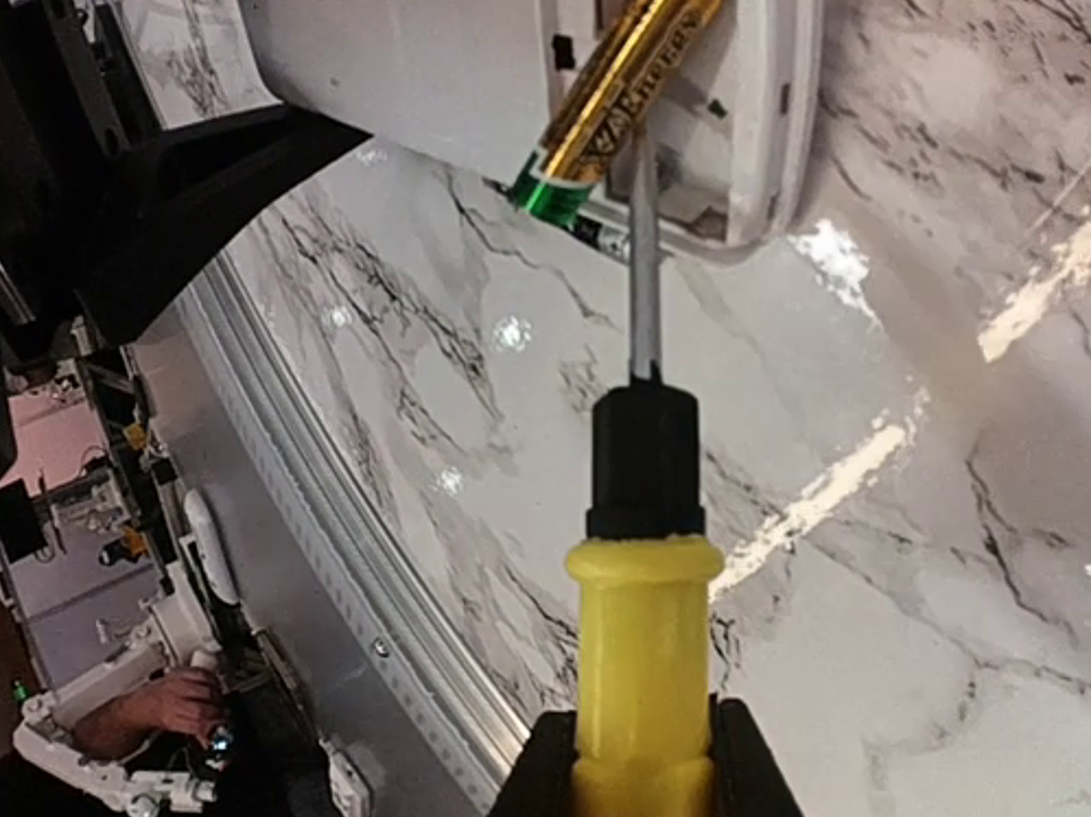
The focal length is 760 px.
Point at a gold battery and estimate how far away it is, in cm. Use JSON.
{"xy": [628, 57], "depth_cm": 9.0}
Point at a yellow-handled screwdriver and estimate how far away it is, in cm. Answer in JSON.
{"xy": [639, 669], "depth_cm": 7.7}
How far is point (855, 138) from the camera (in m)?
0.097
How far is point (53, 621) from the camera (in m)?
2.596
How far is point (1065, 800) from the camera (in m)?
0.100
